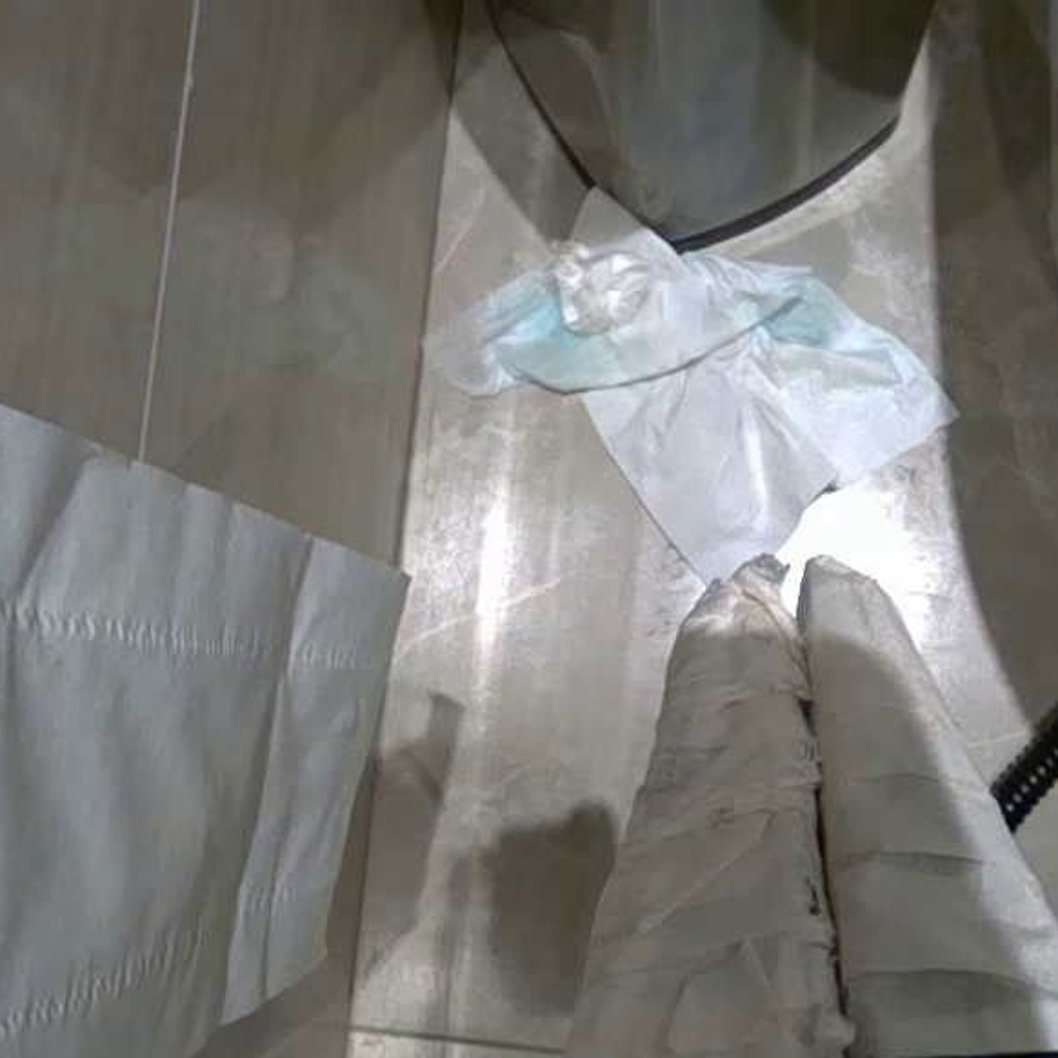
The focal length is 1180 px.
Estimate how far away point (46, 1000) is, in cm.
16.7
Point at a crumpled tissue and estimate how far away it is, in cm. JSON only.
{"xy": [693, 364], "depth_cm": 63.8}
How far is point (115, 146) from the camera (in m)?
0.331
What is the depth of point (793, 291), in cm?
64.5
